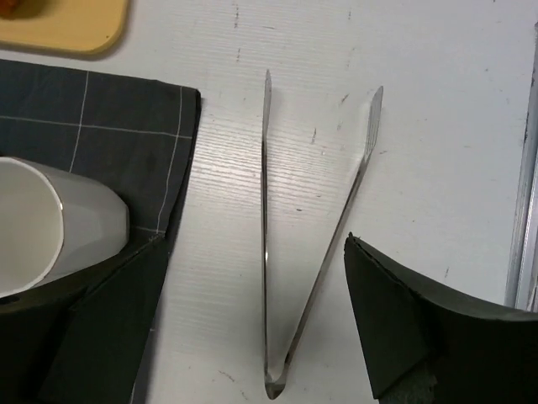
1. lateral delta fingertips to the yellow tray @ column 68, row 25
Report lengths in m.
Left 0.186 m
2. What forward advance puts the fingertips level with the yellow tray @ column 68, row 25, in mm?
246 mm
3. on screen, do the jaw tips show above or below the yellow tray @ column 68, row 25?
Below
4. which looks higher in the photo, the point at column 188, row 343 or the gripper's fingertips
The gripper's fingertips
